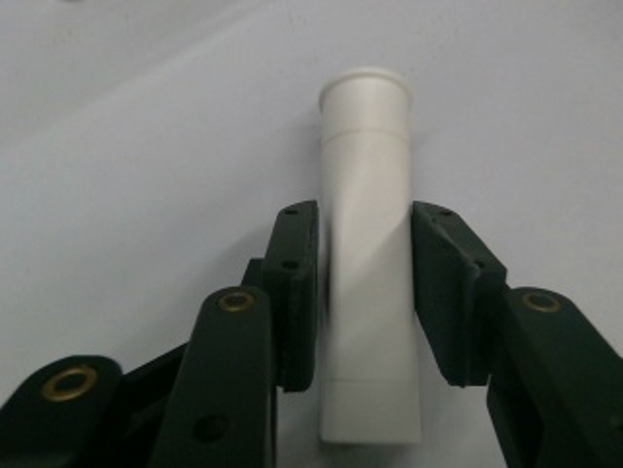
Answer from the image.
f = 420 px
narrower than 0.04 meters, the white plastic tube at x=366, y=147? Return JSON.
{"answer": true}

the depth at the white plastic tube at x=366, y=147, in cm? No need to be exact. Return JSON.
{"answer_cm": 10}

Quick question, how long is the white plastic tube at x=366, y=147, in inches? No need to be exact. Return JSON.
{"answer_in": 3}

